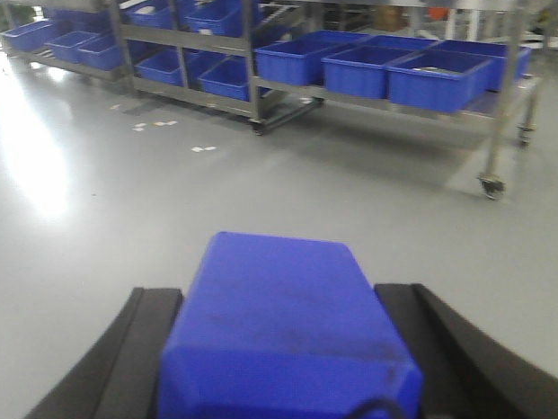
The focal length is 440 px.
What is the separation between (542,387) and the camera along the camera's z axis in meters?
0.078

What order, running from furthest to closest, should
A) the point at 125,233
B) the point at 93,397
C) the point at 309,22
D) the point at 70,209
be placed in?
the point at 309,22 → the point at 70,209 → the point at 125,233 → the point at 93,397

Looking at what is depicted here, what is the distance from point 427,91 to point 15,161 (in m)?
2.415

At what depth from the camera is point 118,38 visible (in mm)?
3423

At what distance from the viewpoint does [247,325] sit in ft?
0.299

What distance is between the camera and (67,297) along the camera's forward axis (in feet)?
5.490

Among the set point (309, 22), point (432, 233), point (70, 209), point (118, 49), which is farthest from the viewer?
point (118, 49)

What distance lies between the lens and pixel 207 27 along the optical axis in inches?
110.05

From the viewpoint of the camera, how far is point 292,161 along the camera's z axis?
2502 mm

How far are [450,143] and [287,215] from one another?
3.730 feet

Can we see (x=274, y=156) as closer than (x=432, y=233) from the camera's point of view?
No

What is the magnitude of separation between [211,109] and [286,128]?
27.95 inches

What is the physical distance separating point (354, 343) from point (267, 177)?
228.4cm

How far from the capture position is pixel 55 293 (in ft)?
5.575

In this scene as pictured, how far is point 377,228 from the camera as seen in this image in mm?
1899

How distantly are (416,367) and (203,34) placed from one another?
9.912 ft

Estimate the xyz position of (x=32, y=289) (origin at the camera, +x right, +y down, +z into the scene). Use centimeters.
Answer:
(-94.3, 30.8, 172.5)

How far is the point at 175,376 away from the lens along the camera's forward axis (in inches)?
3.17

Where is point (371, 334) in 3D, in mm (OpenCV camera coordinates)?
(19, 25, 91)

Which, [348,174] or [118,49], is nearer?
[348,174]

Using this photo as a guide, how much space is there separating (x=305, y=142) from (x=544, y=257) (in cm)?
143.9

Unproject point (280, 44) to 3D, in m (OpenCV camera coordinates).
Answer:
(0.010, -0.982, 2.621)

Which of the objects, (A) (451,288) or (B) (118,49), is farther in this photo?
(B) (118,49)
